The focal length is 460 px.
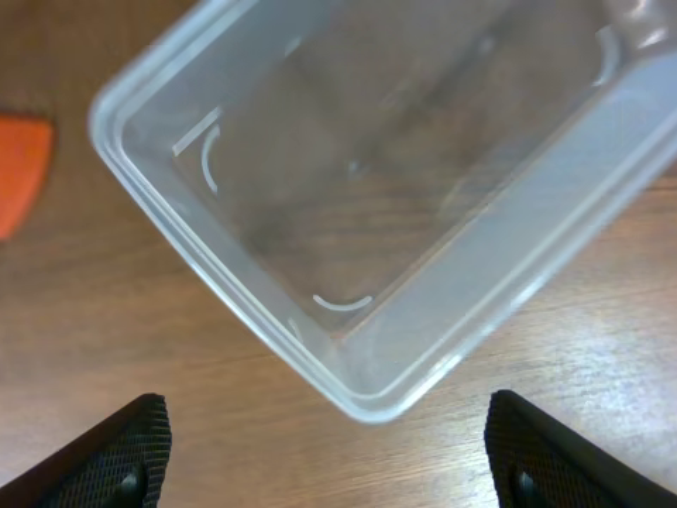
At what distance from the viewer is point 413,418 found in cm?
31.5

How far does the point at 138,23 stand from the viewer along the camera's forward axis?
26.8 cm

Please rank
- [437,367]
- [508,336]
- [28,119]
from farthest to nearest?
[508,336] → [28,119] → [437,367]

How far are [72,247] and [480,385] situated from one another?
28.1 cm

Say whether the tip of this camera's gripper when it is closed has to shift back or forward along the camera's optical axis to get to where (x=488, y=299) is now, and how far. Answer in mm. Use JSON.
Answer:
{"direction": "forward", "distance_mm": 127}

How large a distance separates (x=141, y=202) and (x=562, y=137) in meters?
0.275

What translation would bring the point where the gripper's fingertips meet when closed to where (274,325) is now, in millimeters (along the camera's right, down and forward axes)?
(-26, -3, 106)

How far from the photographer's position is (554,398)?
33.1cm

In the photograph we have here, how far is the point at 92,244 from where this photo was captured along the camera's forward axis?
10.75 inches

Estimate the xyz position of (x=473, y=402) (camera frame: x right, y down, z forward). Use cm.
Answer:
(9.4, 10.4, 32.1)

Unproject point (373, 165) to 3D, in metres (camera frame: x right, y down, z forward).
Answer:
(0.022, -0.057, 0.297)

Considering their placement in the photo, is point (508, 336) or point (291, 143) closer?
point (291, 143)

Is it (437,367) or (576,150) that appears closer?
(437,367)

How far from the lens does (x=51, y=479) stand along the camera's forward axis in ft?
0.198

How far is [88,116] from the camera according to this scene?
0.879ft

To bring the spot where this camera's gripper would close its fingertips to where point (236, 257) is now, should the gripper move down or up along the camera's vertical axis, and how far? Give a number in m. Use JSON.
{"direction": "up", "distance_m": 0.032}

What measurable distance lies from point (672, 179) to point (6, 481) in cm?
49.1

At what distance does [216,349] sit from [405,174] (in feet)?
0.544

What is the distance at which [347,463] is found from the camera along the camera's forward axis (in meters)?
0.310

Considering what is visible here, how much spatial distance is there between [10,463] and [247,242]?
199 millimetres

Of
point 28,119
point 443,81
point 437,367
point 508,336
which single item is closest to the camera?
point 437,367

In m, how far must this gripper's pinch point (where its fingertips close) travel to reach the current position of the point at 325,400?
0.218

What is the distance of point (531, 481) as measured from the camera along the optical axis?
0.081 metres

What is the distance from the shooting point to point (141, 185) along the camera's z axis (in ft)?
0.609

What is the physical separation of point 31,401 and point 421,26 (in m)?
0.338

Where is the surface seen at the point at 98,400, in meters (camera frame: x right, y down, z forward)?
(-0.149, 0.091, 0.280)

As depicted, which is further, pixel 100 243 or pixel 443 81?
pixel 443 81
